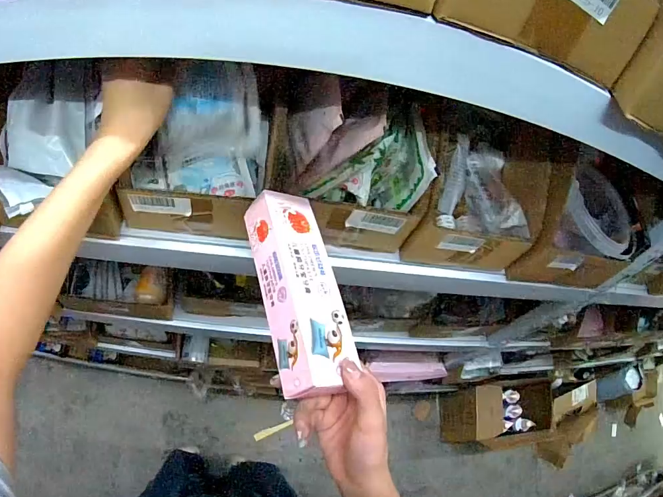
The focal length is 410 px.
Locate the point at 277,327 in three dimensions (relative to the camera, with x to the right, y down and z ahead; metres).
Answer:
(-0.039, 0.058, 0.296)

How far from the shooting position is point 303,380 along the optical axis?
0.266 m

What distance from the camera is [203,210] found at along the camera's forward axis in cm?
36.8

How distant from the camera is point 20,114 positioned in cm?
29.6

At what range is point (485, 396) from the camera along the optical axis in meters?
1.337

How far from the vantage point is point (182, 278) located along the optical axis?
0.619 meters

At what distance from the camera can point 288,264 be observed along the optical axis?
0.304 meters

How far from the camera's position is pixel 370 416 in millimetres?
269

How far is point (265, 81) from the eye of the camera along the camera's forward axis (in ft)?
1.108

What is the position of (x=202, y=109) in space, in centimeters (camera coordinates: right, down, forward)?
(-11.0, -12.5, 33.5)

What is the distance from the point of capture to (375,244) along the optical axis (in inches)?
17.92
